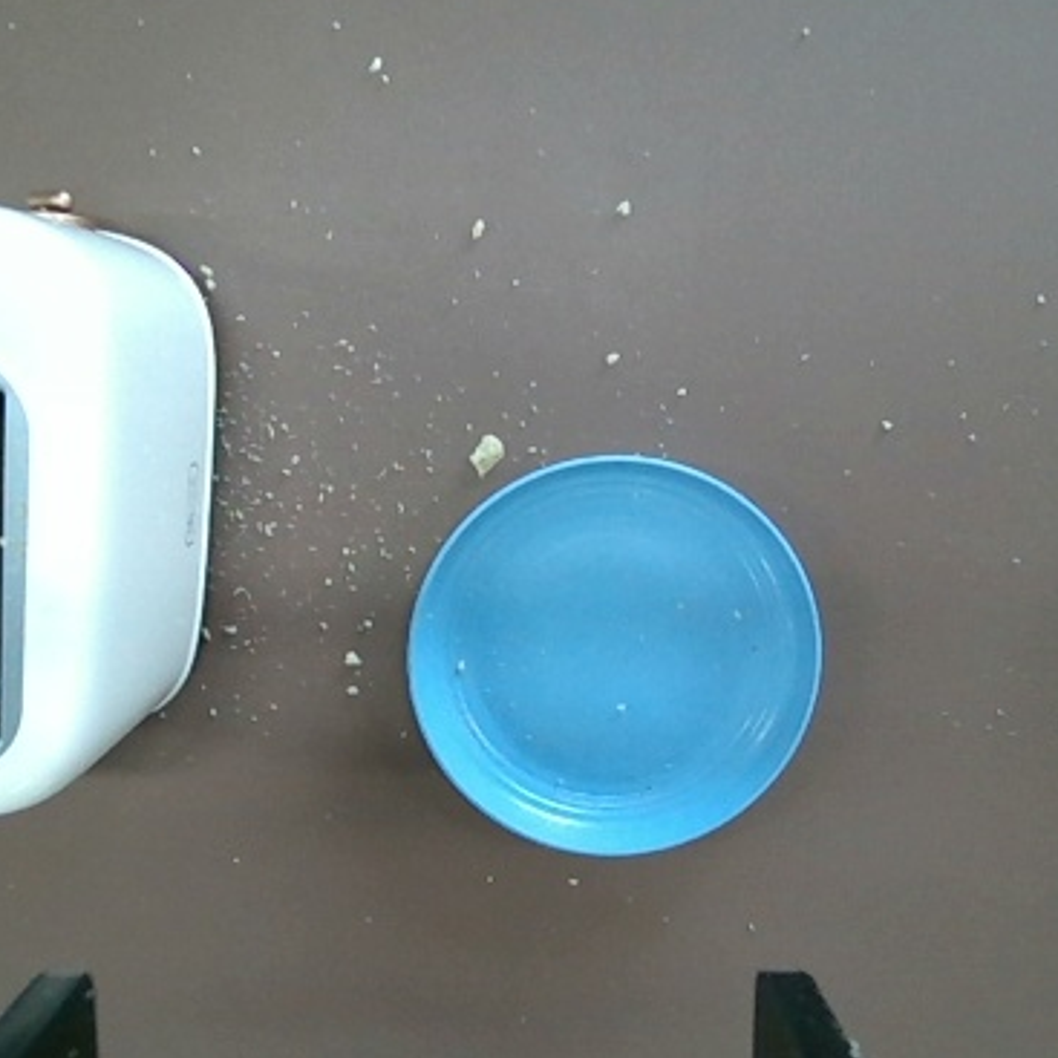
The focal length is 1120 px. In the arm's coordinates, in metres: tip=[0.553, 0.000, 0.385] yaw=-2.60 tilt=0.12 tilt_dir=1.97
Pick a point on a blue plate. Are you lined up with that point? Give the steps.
Blue plate: pixel (615, 650)
Spot straight below the gripper: (490, 538)
Offset right in the image ≈ 0.061 m
Offset up in the image ≈ -0.059 m
Image right, in the arm's axes = (cos(yaw), sin(yaw)) = (cos(-2.60), sin(-2.60)) = (-0.857, -0.516)
Image up, in the arm's axes = (-sin(yaw), cos(yaw)) = (0.516, -0.857)
Move = offset right × image right + offset up × image up = 0.061 × (-0.857, -0.516) + (-0.059) × (0.516, -0.857) = (-0.083, 0.019) m
Goal = tip + move = (0.553, 0.000) + (-0.083, 0.019) = (0.470, 0.019) m
Distance to move = √((-0.083)² + 0.019²) = 0.085 m
Lined up (within 0.02 m)? 0.085 ≥ 0.02, so no
